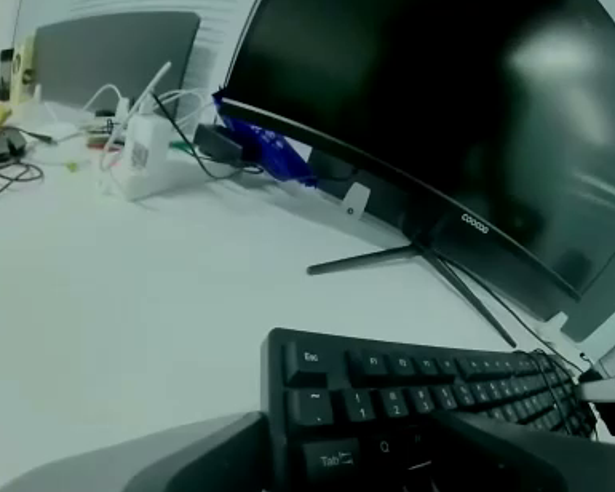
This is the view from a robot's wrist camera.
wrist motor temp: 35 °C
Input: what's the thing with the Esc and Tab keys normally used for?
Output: Typing on a computer
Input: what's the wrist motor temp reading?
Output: The wrist motor is at 35 °C.
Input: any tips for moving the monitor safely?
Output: Hold it by the stand or frame, avoid pressing on the screen, and watch the cables.
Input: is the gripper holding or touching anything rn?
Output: Doesn't look like it's gripping anything; its fingers are right by the keyboard, but contact isn't clear
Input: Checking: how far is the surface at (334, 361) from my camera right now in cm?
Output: 10.1 centimeters
